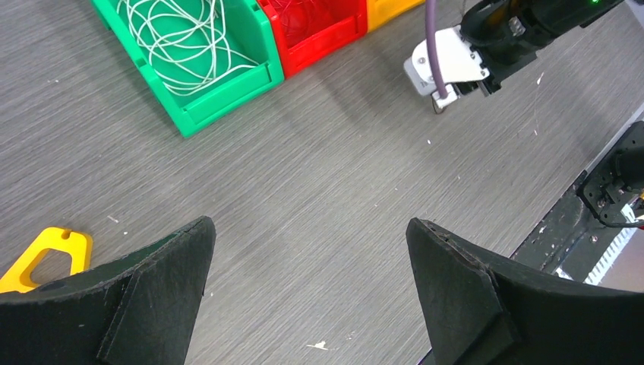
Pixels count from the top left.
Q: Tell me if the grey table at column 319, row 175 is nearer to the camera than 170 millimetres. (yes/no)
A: no
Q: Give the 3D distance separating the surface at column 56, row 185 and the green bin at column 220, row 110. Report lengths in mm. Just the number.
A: 167
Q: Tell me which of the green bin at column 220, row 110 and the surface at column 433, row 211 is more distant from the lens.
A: surface at column 433, row 211
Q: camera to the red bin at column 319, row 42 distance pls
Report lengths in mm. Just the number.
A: 353
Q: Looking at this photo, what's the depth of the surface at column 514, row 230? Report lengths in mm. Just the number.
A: 447
